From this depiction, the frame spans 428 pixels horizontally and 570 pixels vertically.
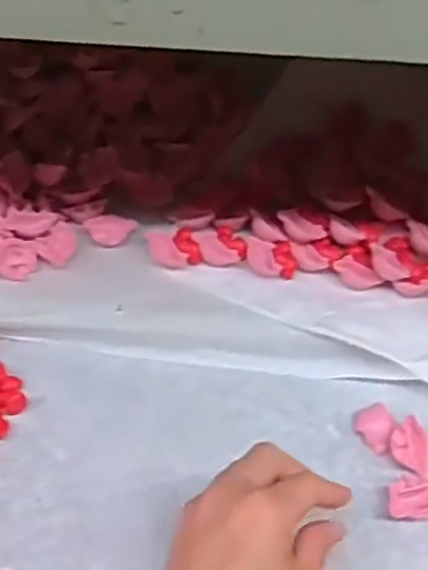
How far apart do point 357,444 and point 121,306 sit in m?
0.186

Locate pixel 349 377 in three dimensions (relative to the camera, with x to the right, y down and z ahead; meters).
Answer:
(0.094, 0.064, 0.481)

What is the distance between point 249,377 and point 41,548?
17.5 centimetres

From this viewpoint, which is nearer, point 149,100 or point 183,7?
point 183,7

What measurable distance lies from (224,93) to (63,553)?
412 mm

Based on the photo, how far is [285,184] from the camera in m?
0.558

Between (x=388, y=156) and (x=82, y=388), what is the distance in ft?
1.098

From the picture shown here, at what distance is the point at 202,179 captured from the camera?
0.569 metres

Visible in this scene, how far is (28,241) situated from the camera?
1.659 ft

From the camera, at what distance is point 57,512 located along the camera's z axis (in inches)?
16.40

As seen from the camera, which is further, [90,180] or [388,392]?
[90,180]

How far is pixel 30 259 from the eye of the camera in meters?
0.500

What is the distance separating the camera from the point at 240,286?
50.3 cm

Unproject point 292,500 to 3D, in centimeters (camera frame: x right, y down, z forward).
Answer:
(3.5, 9.8, 31.5)

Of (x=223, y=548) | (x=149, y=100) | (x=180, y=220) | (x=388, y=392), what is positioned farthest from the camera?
(x=149, y=100)

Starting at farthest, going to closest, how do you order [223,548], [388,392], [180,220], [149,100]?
[149,100] > [180,220] > [388,392] > [223,548]

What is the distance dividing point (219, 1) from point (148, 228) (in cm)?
24.9

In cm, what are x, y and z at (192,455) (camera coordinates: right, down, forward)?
(-1.4, 11.1, 44.9)

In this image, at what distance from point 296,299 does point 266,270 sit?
3.2 cm

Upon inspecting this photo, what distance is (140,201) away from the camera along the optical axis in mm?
549

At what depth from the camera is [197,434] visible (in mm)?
458

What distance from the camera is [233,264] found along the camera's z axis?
51.2 cm
